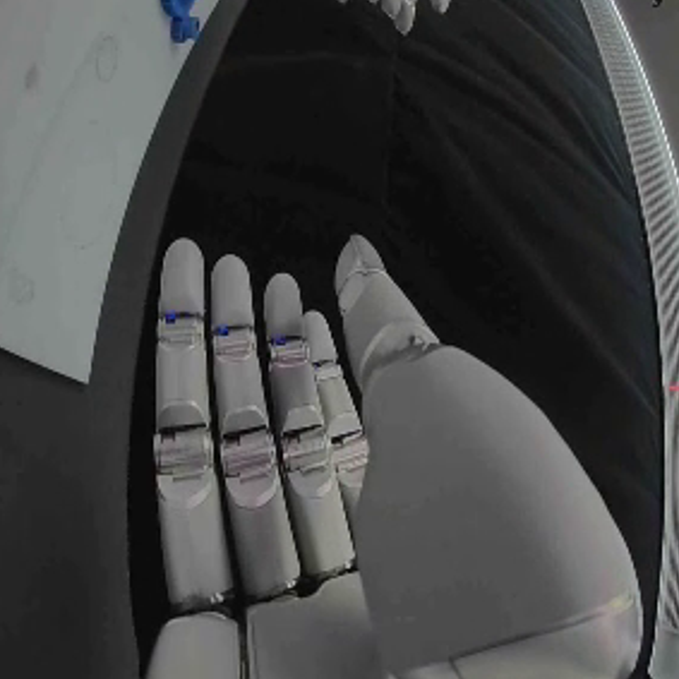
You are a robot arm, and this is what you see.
Q1. what is distance of pixel (651, 433) to the camera
Give it in metres. A rough figure will do.
A1. 0.84

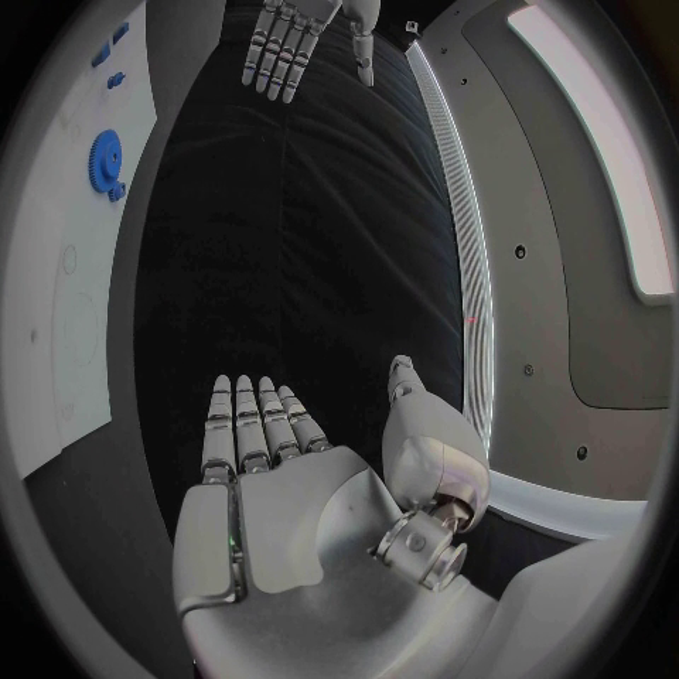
Q2. what is distance of pixel (351, 351) to the camera
Give it in metres. A rough figure will do.
A2. 0.78

